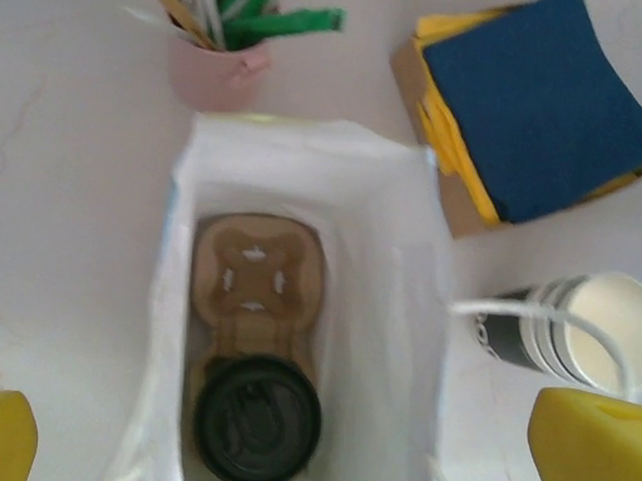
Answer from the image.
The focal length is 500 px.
Question: If the gripper ignored the item closer to the image's bottom edge, which of the takeout coffee or the brown cardboard carrier would it pick?
1: the brown cardboard carrier
2: the takeout coffee
Answer: 1

Question: A horizontal line sweeps up the photo from the bottom edge. Which of the takeout coffee or the brown cardboard carrier does it touch first?
1: the brown cardboard carrier
2: the takeout coffee
Answer: 2

